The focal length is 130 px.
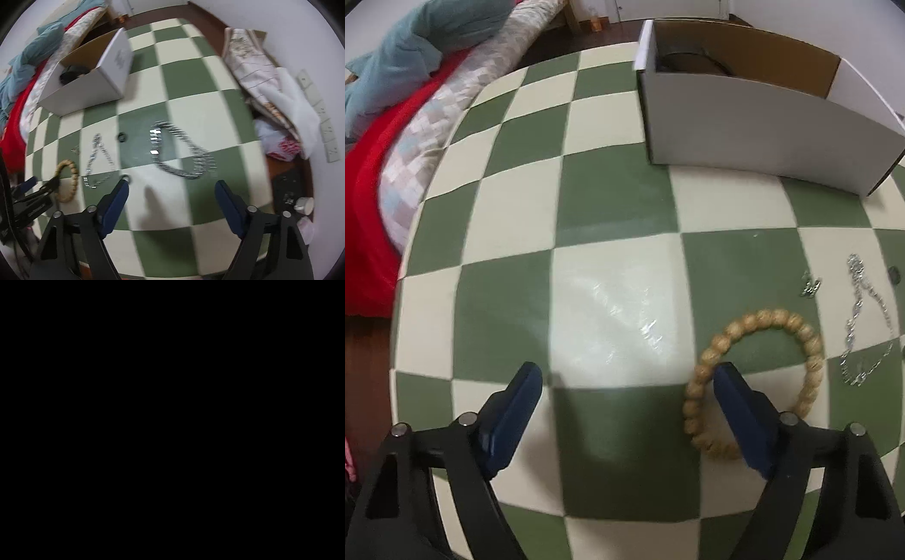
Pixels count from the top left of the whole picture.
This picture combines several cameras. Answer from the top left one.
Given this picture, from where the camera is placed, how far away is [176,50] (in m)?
0.202

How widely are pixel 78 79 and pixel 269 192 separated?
0.938 feet

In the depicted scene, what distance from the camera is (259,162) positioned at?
0.137 metres

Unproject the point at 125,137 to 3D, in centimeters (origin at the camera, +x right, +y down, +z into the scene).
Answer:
(-6.2, -1.1, 17.0)

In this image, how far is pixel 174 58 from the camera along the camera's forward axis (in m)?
0.196

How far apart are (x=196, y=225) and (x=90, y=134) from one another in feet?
0.650

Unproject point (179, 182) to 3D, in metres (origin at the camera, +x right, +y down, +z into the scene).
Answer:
(0.008, 0.042, 0.146)

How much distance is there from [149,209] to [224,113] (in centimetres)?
15.0

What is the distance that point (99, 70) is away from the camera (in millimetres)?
123

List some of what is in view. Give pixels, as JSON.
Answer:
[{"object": "thick silver chain", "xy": [181, 150]}, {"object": "white cup", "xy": [305, 205]}, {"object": "black band", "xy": [72, 72]}]

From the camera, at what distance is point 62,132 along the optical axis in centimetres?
19.7

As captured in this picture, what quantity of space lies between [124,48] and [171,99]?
13.1cm

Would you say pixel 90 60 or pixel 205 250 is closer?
pixel 205 250

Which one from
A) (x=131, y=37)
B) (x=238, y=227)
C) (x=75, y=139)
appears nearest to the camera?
(x=238, y=227)

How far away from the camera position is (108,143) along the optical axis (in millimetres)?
172

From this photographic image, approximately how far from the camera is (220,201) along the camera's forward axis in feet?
0.301

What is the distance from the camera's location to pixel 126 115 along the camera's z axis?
7.03 inches

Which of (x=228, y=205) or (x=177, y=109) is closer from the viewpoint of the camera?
(x=228, y=205)
